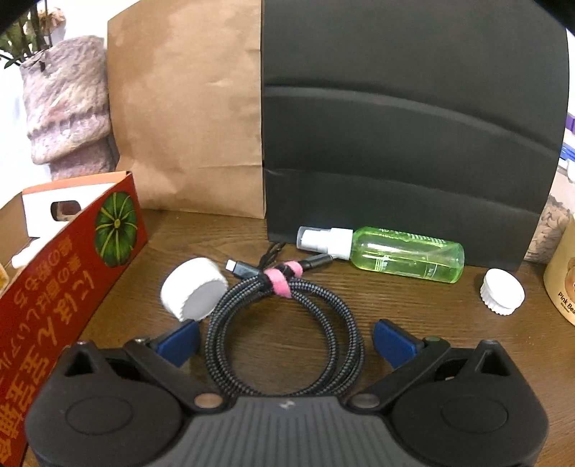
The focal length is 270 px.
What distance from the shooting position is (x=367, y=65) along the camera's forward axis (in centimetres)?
14.0

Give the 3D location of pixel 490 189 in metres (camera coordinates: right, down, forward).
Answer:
(0.162, -0.056, 0.166)

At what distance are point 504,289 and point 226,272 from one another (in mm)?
224

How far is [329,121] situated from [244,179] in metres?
0.107

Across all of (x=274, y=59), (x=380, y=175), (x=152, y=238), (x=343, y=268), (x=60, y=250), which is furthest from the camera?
(x=152, y=238)

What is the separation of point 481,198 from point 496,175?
25 millimetres

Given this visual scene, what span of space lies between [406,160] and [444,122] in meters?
0.043

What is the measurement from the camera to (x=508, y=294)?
0.157 meters

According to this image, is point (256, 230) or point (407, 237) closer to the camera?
point (407, 237)

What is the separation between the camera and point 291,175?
0.197m

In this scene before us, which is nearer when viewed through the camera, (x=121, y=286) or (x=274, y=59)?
(x=274, y=59)

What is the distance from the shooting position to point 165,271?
20.3 cm

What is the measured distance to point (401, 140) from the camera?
0.165 metres

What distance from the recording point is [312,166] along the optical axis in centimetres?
19.0

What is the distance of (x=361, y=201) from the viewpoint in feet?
0.646

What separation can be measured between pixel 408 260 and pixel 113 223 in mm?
229

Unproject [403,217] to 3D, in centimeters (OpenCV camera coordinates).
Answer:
(9.0, -3.3, 19.6)

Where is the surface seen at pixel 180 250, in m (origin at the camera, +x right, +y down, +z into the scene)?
(-0.096, -0.007, 0.224)

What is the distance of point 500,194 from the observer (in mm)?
165

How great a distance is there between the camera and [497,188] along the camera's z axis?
16.3cm

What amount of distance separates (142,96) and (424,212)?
0.300 meters

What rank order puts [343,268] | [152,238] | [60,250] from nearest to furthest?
[60,250] < [343,268] < [152,238]
